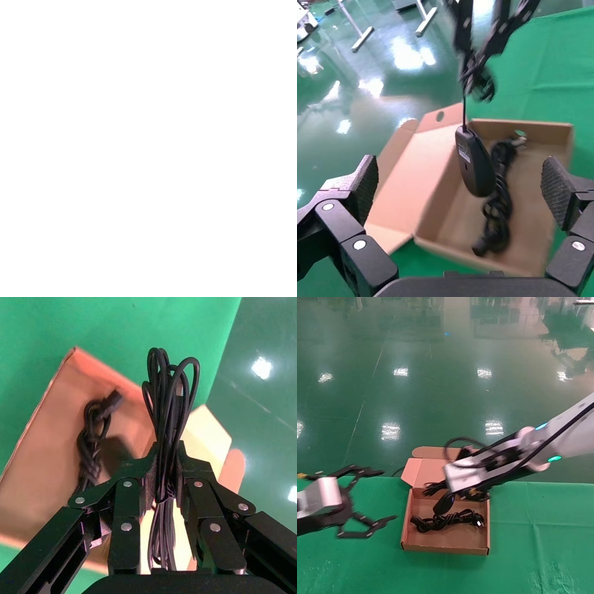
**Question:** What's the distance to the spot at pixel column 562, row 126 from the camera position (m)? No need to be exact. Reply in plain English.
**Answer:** About 0.41 m from the camera.

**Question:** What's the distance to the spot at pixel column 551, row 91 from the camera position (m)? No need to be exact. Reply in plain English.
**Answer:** About 0.51 m from the camera.

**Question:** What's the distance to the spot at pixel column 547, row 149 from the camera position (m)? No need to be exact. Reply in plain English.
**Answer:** About 0.43 m from the camera.

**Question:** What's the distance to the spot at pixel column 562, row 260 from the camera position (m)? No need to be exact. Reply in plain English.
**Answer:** About 0.08 m from the camera.

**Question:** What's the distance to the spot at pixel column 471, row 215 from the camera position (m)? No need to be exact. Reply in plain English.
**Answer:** About 0.42 m from the camera.

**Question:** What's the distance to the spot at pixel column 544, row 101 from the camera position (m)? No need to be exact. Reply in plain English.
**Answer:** About 0.50 m from the camera.

